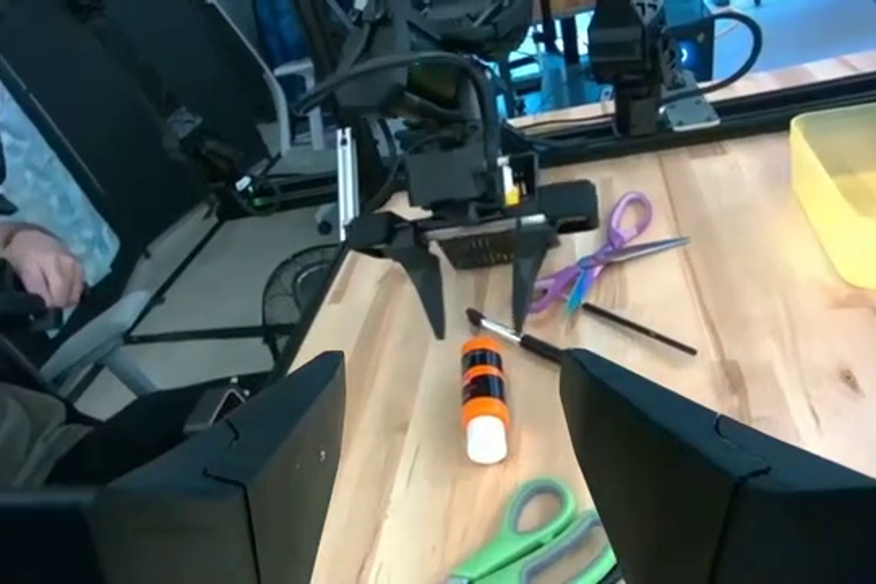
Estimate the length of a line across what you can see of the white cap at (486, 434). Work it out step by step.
Real size ≈ 3.2 cm
Opposite edges: (486, 416), (486, 463)
Size in the image = 463 - 416 = 47 px
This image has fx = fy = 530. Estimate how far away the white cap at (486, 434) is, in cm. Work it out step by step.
Depth = focal length · real size / size in the image = 530 · 3.2 / 47 = 36.1 cm
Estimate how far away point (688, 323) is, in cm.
42.1
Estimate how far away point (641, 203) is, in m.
0.57
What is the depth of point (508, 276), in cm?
53.2
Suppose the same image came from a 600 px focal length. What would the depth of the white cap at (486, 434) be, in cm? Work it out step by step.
Depth = focal length · real size / size in the image = 600 · 3.2 / 47 = 40.9 cm
